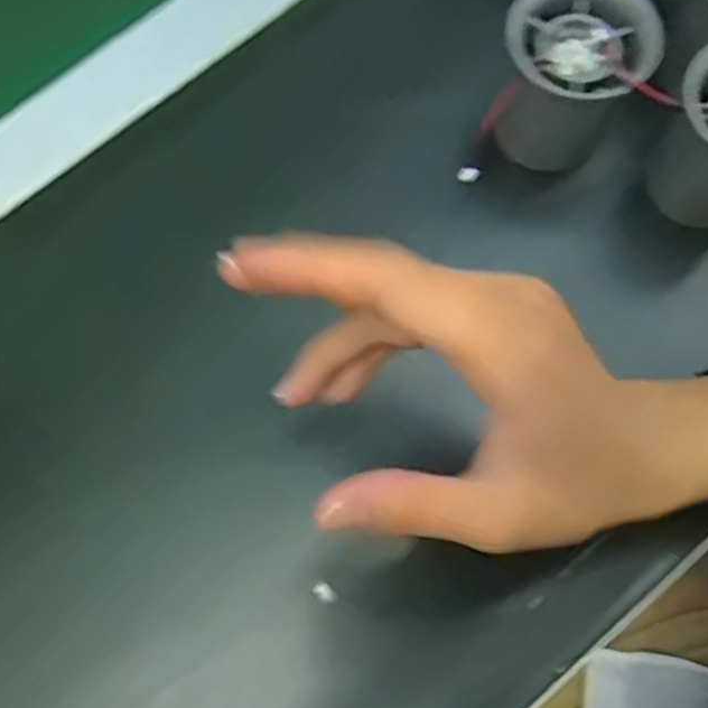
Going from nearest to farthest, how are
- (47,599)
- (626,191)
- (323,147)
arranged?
(626,191), (323,147), (47,599)

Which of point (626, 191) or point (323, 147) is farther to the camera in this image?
point (323, 147)

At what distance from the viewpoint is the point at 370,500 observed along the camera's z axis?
0.200 m

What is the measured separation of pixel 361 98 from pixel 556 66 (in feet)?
0.331

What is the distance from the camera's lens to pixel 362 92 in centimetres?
39.3

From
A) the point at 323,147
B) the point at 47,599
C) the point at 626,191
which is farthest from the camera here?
the point at 47,599

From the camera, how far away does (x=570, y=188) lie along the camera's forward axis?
0.358 meters

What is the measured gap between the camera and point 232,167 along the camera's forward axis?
1.373 ft

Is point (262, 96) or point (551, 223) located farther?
point (262, 96)

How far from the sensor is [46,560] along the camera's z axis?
443 mm

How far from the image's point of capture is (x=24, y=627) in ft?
1.400

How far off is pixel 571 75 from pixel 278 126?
0.145 meters

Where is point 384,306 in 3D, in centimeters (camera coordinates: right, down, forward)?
(0.7, -1.1, 20.0)

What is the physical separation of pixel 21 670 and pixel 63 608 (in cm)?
4.1

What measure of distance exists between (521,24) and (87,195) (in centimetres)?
24.0

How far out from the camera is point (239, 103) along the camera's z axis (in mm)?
408

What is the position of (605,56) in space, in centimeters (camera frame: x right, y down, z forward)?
(9.6, -11.0, 32.3)

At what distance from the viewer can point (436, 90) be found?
0.387 m

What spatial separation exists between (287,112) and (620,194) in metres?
0.162

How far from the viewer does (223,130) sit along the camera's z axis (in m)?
0.415

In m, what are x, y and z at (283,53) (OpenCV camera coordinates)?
(-0.035, -0.142, 0.404)

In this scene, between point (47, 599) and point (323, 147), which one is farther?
point (47, 599)

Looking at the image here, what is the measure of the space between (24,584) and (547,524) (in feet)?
1.131
